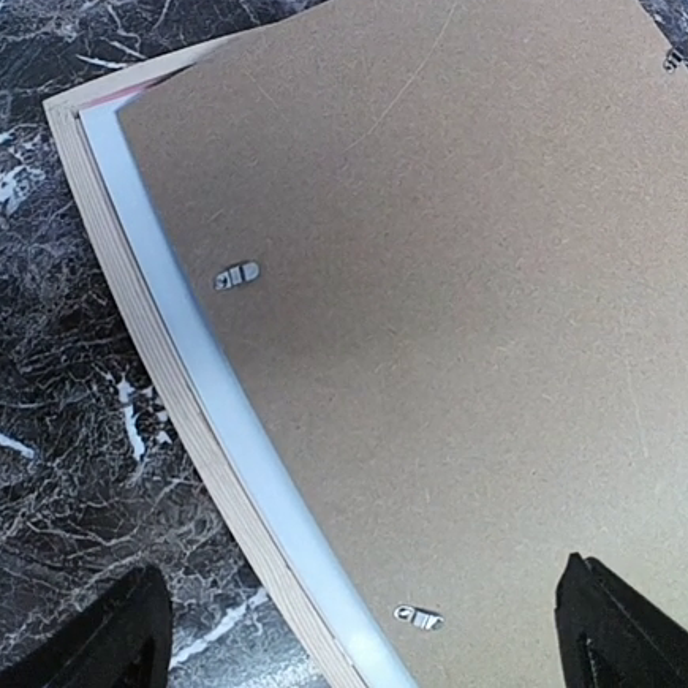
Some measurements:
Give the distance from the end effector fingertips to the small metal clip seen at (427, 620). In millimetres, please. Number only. 177
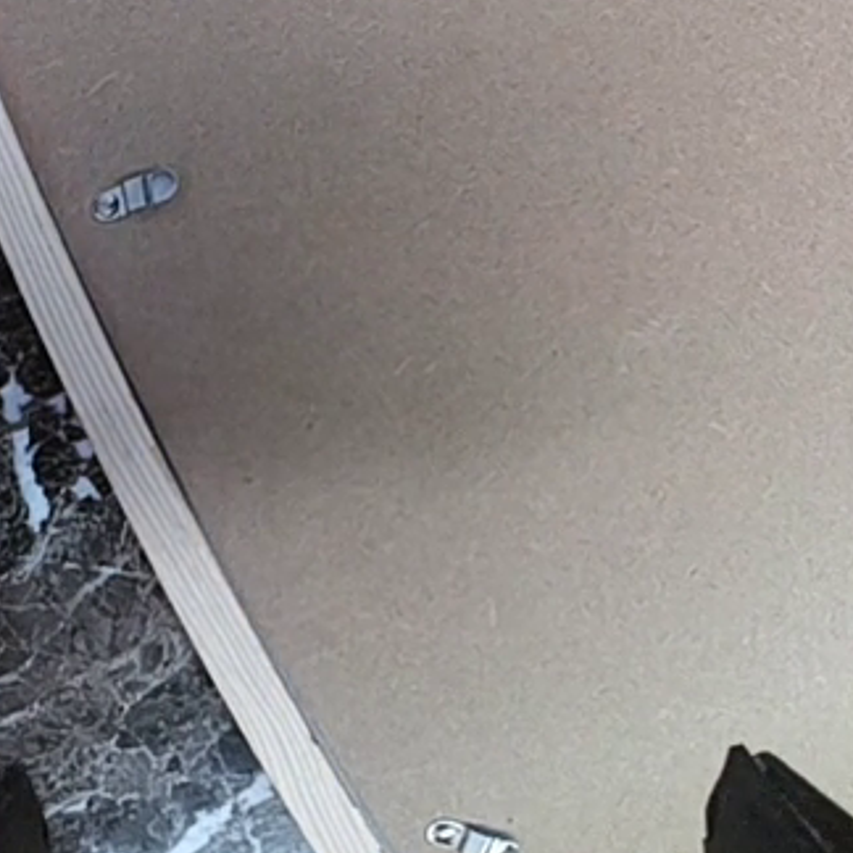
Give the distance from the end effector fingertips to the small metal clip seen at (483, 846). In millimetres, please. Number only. 153
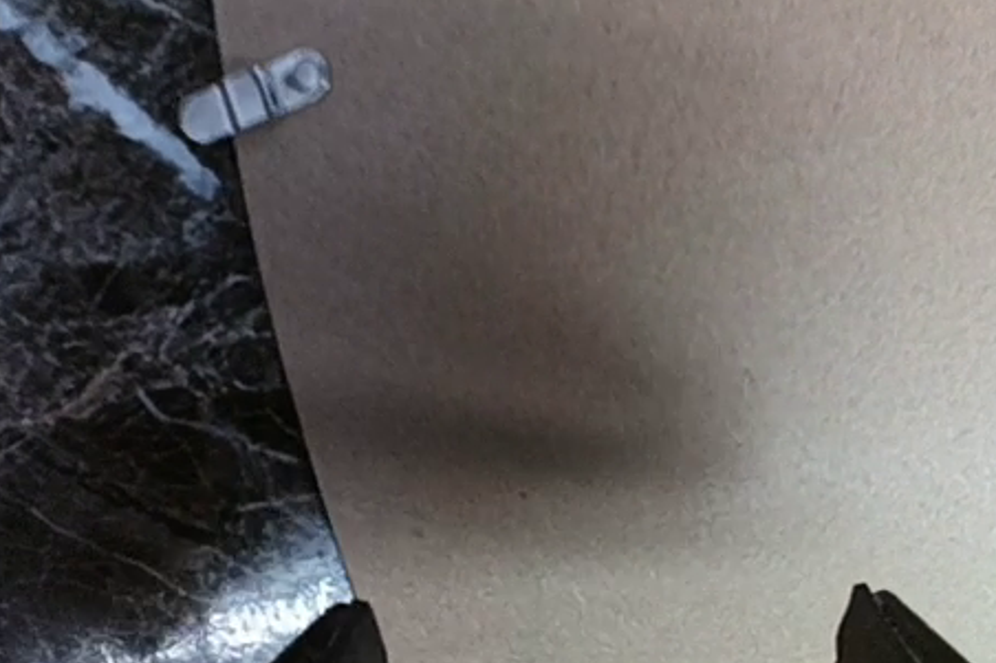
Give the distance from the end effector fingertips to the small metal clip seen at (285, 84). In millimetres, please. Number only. 95
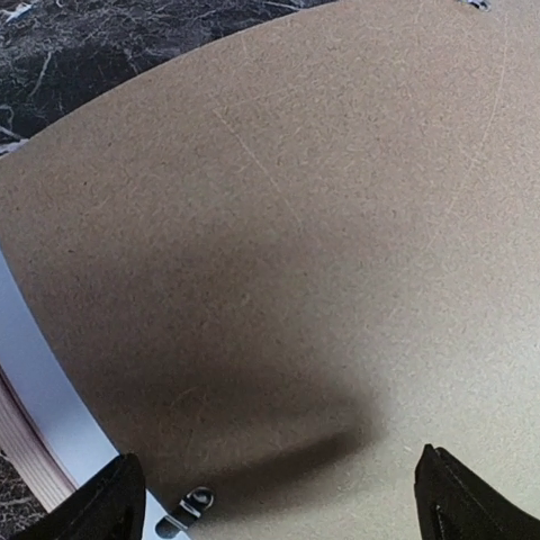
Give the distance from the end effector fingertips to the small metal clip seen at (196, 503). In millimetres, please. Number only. 28
